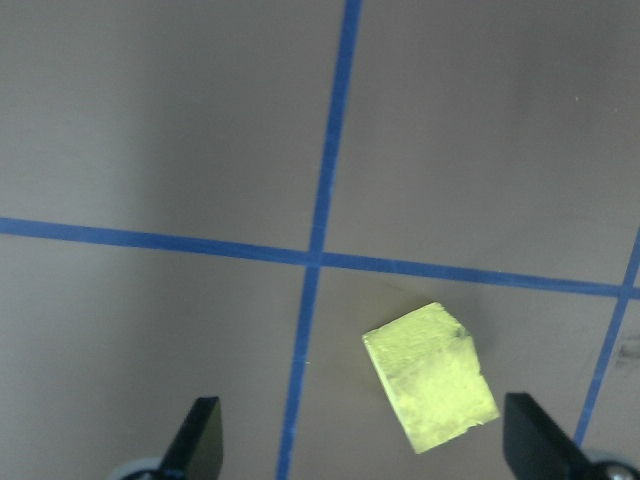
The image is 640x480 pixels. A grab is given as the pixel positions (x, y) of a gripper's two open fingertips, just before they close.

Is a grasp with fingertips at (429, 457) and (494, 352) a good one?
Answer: No

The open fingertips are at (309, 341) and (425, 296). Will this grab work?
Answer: No

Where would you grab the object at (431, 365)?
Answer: [[368, 394], [481, 348]]

